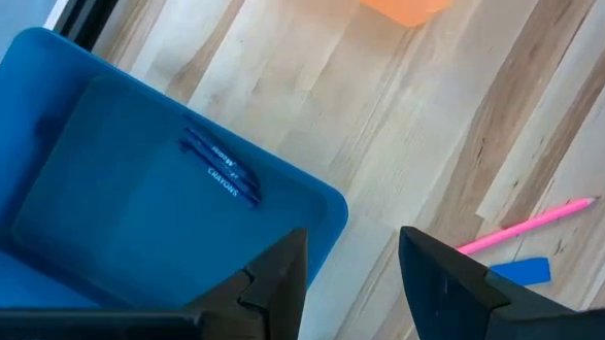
Q: In the image seen by the wrist camera, must the arm shift upward or downward to aim at the blue eraser at (527, 271)?
A: It's down.
Q: Straight-line distance, gripper fingertips to the pink pencil? In millimetres, please.
A: Looks like 281 mm.
Q: how much further does the gripper need to advance to be level with the blue eraser at (527, 271)
In millimetres, please.
A: The blue eraser at (527, 271): 154 mm.
Q: Measure the sideways offset of the blue eraser at (527, 271) from the jaws. In millimetres, please.
A: Just about 165 mm to the right.
